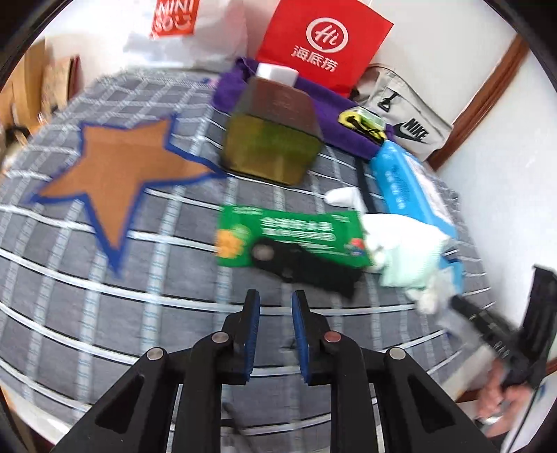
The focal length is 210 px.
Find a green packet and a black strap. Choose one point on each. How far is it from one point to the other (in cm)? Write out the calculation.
Green packet: at (289, 237), depth ≈ 16.0 cm
Black strap: at (306, 268), depth ≈ 15.4 cm
Difference across the image ≈ 2.6 cm
Depth difference = 16.0 - 15.4 = 0.6 cm
Straight-line distance = √(difference across the image² + depth difference²) = √(2.6² + 0.6²) = 2.7 cm
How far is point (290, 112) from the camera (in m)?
0.162
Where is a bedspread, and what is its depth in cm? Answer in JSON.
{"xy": [104, 296], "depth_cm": 9.6}
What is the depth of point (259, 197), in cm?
18.1
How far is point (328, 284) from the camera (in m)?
0.159
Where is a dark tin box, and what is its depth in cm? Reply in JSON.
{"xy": [275, 136], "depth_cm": 15.3}
